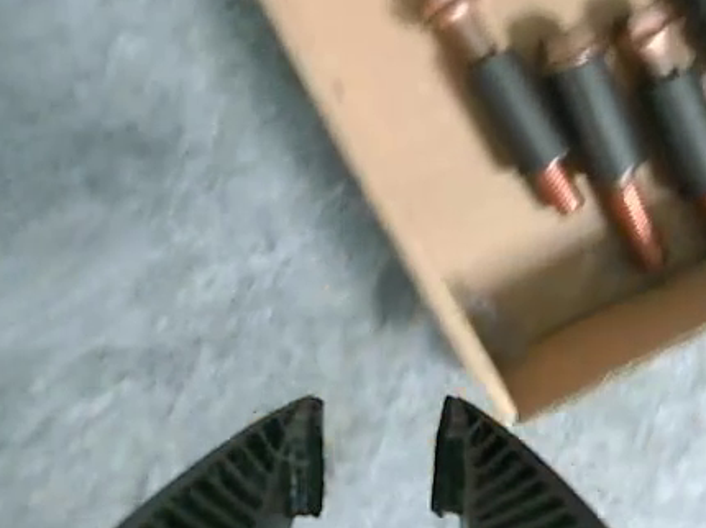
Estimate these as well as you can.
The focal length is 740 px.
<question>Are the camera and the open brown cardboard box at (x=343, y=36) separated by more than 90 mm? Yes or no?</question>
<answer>Yes</answer>
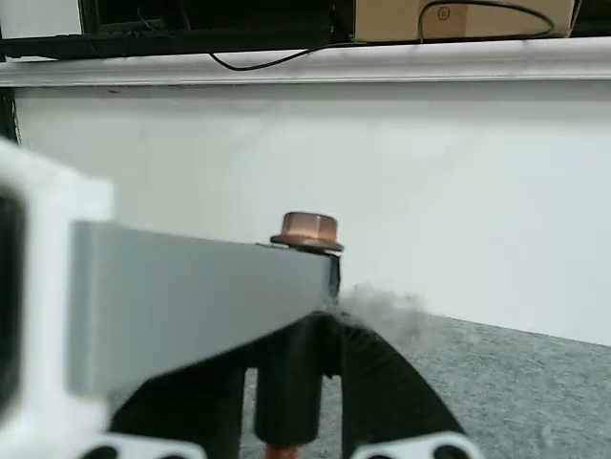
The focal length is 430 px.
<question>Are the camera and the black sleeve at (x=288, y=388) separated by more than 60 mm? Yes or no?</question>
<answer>Yes</answer>
